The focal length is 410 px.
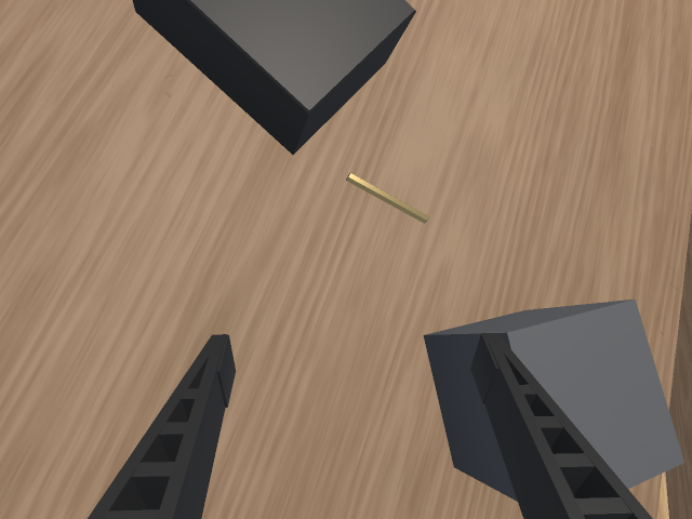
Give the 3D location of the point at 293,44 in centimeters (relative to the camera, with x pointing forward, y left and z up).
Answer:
(16.1, 2.1, 8.4)

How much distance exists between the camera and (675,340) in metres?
0.242

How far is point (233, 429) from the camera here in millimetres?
165

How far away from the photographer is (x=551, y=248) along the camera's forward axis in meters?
0.228

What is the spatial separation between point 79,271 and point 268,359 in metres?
0.081

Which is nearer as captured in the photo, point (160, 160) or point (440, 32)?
point (160, 160)

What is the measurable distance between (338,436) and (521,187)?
6.44 inches

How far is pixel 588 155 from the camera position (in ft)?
0.821

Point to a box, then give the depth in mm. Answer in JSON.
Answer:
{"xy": [283, 53], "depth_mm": 159}

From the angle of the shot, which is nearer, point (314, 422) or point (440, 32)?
point (314, 422)

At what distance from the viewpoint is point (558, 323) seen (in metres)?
0.146

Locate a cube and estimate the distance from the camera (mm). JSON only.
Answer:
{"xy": [579, 376], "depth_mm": 144}

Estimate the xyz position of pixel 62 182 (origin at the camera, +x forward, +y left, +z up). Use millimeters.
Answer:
(163, 113, 31)

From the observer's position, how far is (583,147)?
25.0 centimetres

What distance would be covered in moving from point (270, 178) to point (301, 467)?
0.412ft

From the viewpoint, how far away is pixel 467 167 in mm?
222

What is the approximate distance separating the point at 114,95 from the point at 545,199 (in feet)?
0.734

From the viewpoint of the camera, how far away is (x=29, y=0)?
0.173 meters
